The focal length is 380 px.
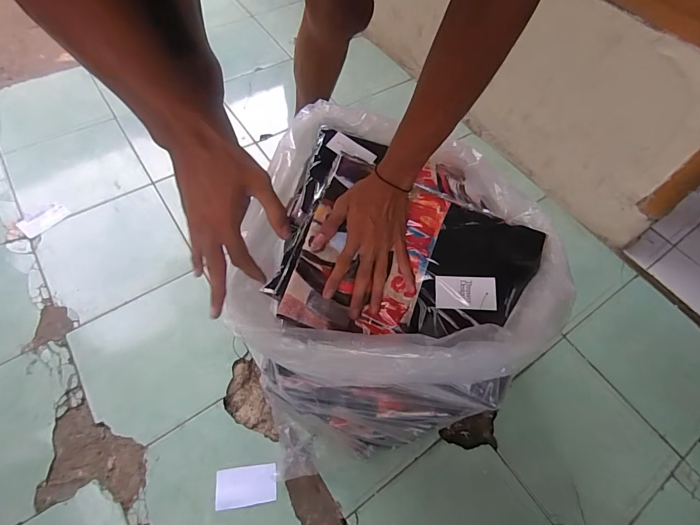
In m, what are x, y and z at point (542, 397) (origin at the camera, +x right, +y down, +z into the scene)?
(0.401, 0.281, 0.789)

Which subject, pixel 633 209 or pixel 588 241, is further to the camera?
pixel 588 241

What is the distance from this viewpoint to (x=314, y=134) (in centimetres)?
70.7

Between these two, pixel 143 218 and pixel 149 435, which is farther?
pixel 143 218

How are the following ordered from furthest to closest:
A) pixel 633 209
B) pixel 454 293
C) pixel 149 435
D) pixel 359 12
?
pixel 633 209 → pixel 149 435 → pixel 359 12 → pixel 454 293

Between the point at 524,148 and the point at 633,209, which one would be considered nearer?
the point at 633,209

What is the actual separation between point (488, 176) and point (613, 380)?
589 mm

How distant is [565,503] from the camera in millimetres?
699

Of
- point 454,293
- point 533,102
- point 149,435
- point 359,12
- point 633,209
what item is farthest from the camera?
point 533,102

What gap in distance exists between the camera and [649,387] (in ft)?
2.733

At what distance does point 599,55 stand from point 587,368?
69.6 cm

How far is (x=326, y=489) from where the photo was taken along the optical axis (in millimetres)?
687

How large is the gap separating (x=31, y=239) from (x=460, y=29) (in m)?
1.040

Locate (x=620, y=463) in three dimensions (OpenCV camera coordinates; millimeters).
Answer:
(532, 395, 743)

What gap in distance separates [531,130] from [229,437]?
3.457ft

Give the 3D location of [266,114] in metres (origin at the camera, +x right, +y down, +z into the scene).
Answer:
(-0.530, -0.947, 2.418)

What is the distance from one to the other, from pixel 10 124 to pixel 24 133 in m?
0.058

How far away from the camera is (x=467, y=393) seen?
0.486 meters

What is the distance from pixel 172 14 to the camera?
0.435 m

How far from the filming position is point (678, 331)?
88.6 centimetres

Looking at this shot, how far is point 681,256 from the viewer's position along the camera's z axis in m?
1.061

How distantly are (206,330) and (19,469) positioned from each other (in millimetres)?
388

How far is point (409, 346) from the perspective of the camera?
0.405 metres
